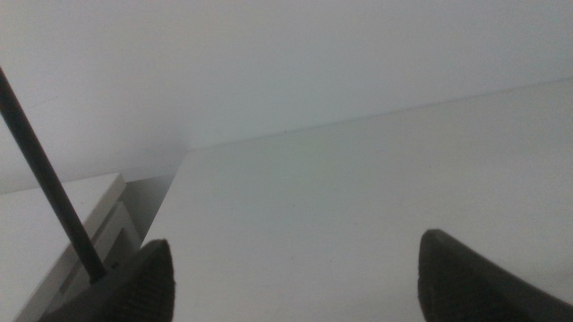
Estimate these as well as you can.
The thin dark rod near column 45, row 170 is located 38.6 cm from the end effector's fingertips.
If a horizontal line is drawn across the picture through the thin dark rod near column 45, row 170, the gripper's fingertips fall below it.
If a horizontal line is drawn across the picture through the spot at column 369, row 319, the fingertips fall above it.
